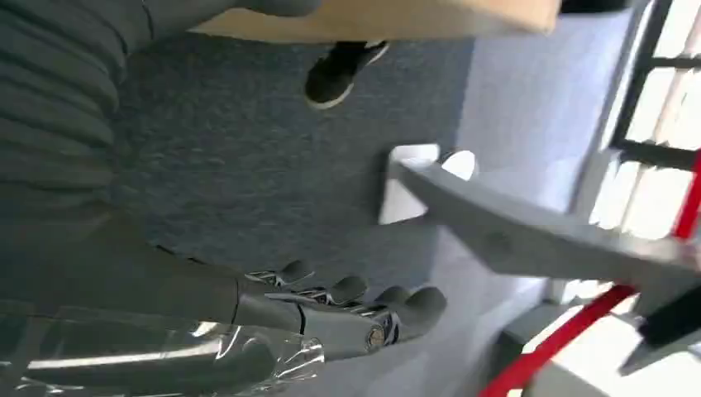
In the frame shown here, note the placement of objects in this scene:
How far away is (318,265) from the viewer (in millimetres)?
1437

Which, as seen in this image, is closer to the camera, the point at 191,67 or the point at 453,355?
the point at 191,67

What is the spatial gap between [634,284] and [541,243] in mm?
229

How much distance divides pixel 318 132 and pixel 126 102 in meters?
0.573

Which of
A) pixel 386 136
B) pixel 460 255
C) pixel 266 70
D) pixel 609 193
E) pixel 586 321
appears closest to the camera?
pixel 586 321

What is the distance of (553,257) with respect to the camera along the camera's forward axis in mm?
1004

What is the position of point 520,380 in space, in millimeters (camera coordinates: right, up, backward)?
(312, -331, -653)

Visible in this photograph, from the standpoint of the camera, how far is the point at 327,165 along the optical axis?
1305 millimetres

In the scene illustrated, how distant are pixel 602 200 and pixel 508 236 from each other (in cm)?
246.1

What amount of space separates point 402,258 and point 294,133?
2.897ft

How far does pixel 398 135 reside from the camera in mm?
1479

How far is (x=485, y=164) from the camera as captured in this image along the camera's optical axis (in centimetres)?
196.2

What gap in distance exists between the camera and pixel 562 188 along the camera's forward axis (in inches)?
109.47

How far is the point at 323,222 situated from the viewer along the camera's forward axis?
1.381 m

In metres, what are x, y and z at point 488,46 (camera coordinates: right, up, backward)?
(0.647, 0.725, -1.668)

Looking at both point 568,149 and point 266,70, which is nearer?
point 266,70

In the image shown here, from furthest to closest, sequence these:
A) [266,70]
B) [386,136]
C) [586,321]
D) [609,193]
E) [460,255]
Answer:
[609,193]
[460,255]
[386,136]
[266,70]
[586,321]

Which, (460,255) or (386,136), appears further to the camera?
(460,255)

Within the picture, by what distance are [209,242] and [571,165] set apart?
2718mm

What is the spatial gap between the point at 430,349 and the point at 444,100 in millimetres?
1533

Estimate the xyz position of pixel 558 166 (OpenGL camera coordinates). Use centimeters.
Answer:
(151.6, 25.3, -259.8)

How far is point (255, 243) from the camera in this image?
122.5cm

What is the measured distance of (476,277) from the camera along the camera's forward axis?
232.8cm
